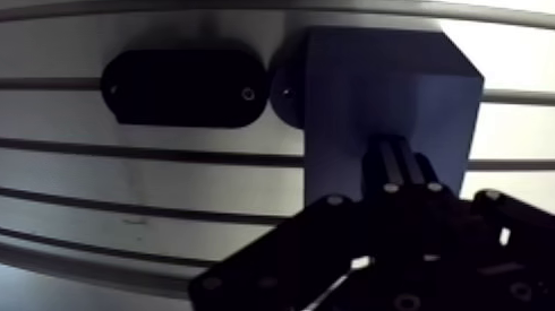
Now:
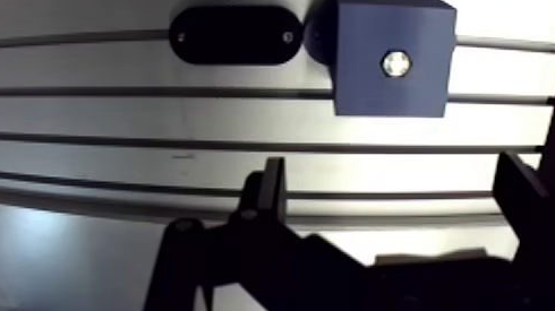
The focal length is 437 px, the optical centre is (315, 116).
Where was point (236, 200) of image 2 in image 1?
[198, 270]
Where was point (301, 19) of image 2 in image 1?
[268, 67]
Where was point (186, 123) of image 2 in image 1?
[135, 187]
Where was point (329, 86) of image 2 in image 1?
[301, 152]
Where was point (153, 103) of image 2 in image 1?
[95, 162]
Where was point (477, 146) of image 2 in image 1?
hidden
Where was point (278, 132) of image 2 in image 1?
[244, 203]
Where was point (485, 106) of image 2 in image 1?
[506, 173]
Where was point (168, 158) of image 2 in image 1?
[119, 223]
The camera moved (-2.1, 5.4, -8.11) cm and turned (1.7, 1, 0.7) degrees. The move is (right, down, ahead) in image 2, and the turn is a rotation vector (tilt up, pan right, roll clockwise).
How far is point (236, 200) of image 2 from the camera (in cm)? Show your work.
In image 1: (198, 270)
Lens distortion: too large to triangulate
Depth: about 40.2 cm
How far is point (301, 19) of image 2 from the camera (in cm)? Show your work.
In image 1: (268, 67)
Lens distortion: small
Corrected for the turn = (268, 67) rotated by (-1.7, -1, -0.7) degrees = (260, 81)
Shift in y = 81 - 19 = 62 px
Pixels from centre = 81 - 116 = -35 px
Depth = (focal length * move down - pixels from centre * move ahead) / shift = (437 * 5.4 - (-35) * (-8.11)) / 62 = (2359.8 - 283.85) / 62 = 2075.95 / 62 = 33.5 cm
